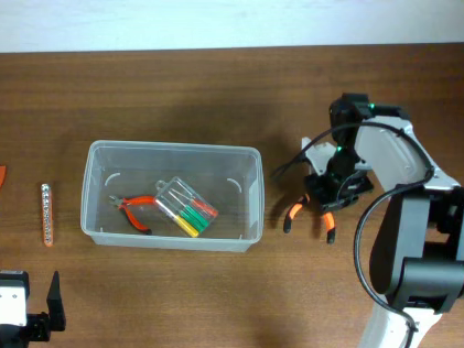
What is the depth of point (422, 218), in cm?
52.1
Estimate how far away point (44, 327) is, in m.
0.714
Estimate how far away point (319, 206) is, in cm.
84.6
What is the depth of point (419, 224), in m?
0.522
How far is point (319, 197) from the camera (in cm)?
84.8
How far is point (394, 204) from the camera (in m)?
0.538
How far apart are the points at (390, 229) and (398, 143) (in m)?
0.137
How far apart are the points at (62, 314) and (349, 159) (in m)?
0.487
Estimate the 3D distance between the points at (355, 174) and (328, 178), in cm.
5.3
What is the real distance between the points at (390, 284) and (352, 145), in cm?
24.8
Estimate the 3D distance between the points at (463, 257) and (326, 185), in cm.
33.4
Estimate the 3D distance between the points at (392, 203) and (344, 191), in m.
0.294
